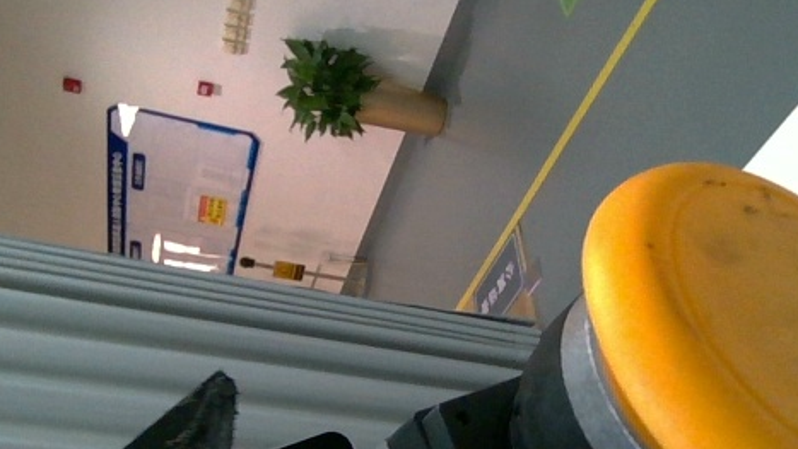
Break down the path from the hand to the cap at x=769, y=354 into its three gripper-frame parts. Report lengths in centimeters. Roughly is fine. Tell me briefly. It needs 2 cm to the right, 3 cm up and 3 cm back.
